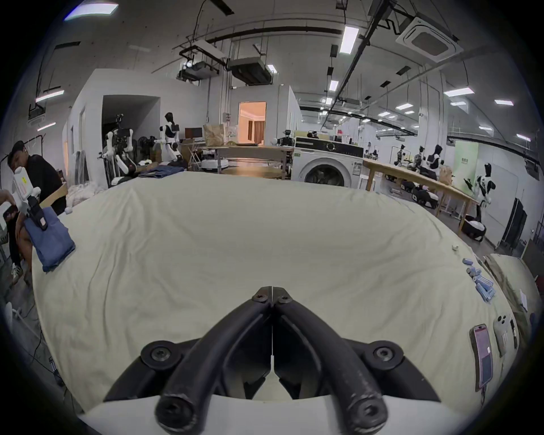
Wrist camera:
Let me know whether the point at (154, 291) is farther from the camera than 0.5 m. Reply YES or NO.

NO.

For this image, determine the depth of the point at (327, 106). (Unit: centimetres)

644.5 cm.

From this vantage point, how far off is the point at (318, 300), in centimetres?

22.5 cm.

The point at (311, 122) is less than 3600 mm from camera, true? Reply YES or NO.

NO.

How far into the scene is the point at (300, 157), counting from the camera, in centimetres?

125.3 cm.

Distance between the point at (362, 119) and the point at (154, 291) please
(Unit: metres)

8.805 m.

